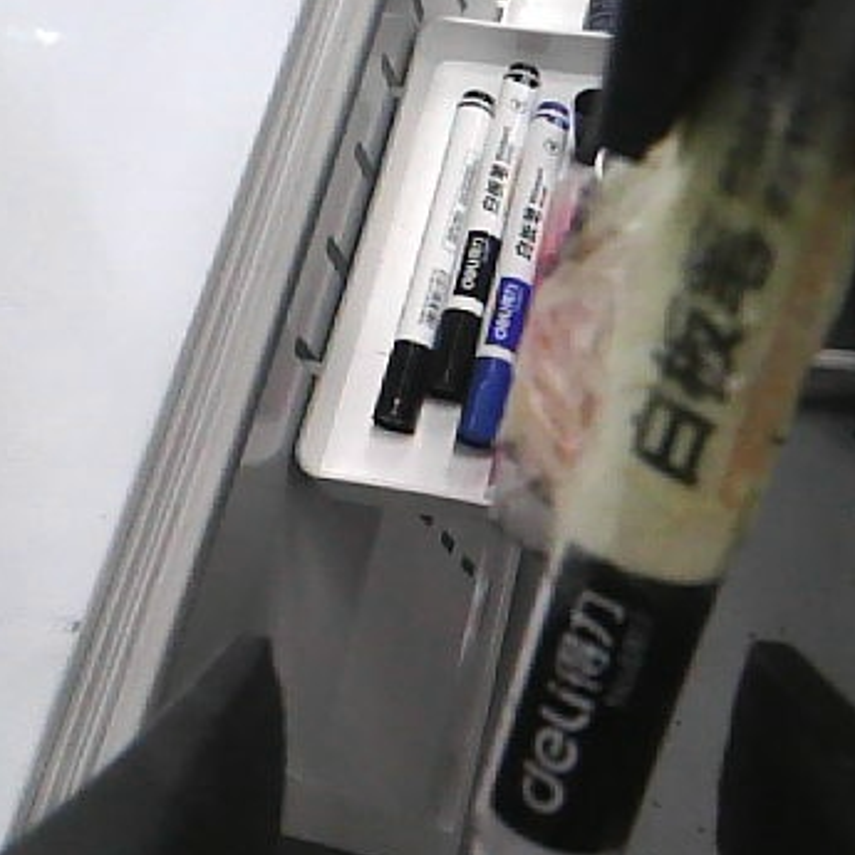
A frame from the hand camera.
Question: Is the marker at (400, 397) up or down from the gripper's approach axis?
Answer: In gripper coordinates, pointing straight at the marker at (400, 397) requires the gripper to move down.

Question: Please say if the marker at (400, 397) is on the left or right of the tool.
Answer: For alignment with the marker at (400, 397), the direction of travel is left.

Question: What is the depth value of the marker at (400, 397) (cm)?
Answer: In camera coordinates, the marker at (400, 397) has a depth of 43.1 centimeters.

